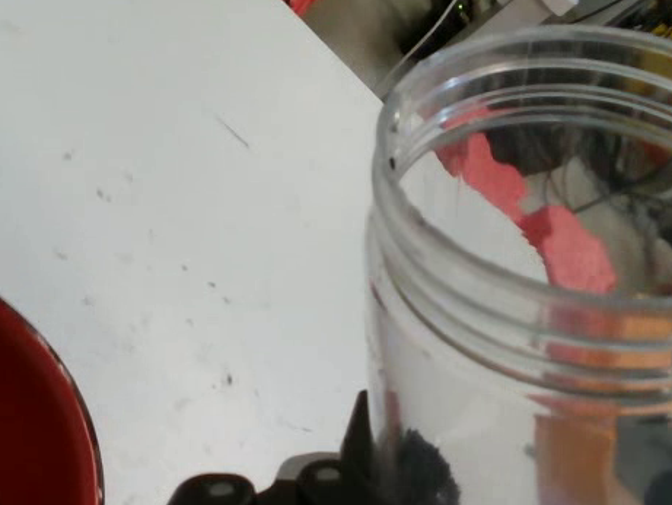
estimated depth of point column 2, row 238 (mm) ... 395
the red bowl at column 22, row 423 camera depth (mm) ... 312
range to point column 40, row 286 (mm) ... 396
foreground pick, point column 282, row 159 vs point column 6, row 307 ... point column 6, row 307
shallower of point column 63, row 209 and point column 299, row 499 ... point column 299, row 499
spatial distance the red bowl at column 22, row 423 to point column 40, row 286 (mm) ... 97
